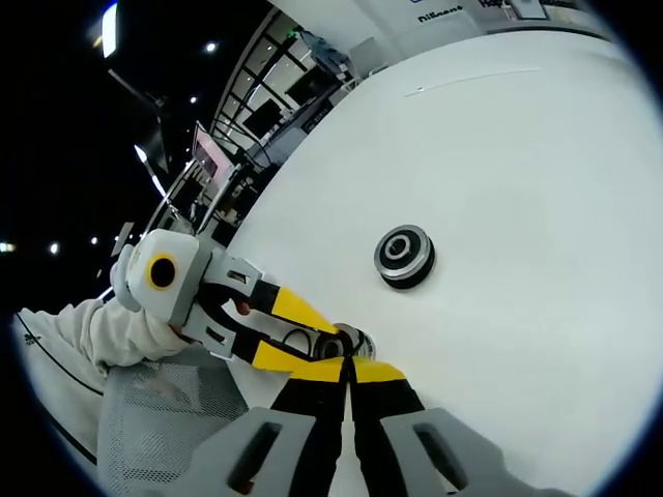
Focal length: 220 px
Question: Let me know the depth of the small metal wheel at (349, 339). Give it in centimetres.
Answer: It's about 13.2 cm away.

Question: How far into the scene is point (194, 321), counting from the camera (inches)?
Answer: 5.9 in from the camera.

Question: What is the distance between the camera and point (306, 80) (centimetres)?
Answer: Depth: 241.0 cm.

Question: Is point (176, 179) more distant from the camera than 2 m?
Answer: yes

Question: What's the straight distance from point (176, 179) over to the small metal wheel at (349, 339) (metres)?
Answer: Straight line: 5.901 m.

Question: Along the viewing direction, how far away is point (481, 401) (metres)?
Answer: Around 0.075 m.

